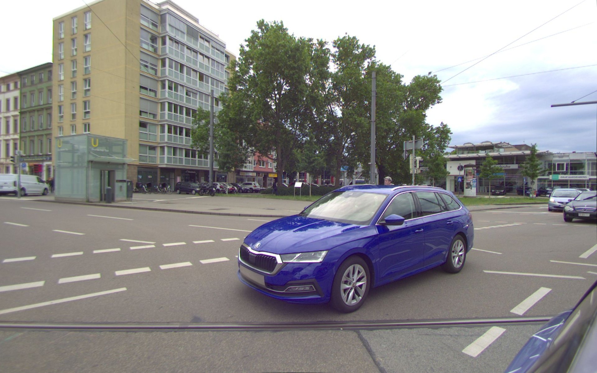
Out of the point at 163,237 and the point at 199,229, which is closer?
the point at 163,237

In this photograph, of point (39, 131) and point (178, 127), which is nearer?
point (178, 127)

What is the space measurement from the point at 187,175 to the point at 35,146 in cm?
2122

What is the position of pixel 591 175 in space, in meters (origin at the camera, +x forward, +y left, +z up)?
(50.74, -48.83, 1.25)

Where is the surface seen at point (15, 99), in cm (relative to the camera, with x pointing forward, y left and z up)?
(4761, 4310, 1239)

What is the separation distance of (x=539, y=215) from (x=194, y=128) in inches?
1277

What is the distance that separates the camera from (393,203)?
15.0 ft

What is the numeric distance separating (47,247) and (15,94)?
5711 cm

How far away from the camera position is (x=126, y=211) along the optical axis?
15.3 meters

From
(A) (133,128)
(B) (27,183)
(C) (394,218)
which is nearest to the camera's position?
(C) (394,218)

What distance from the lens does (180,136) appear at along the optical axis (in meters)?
41.1

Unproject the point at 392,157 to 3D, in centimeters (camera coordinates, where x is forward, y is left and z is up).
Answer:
(4007, -1269, 315)

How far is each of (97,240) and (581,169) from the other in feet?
226

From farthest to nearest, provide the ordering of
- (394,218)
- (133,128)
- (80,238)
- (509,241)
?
1. (133,128)
2. (509,241)
3. (80,238)
4. (394,218)

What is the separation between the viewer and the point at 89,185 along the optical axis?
64.4ft

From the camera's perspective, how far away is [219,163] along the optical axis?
31.0 meters

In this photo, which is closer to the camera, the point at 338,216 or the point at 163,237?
the point at 338,216

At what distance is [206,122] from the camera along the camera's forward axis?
3703 centimetres

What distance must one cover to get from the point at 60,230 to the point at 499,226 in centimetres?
1456

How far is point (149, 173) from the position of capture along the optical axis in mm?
38447

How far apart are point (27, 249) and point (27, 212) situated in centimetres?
923

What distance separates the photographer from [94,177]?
20167 mm

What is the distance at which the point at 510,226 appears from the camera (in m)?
11.6
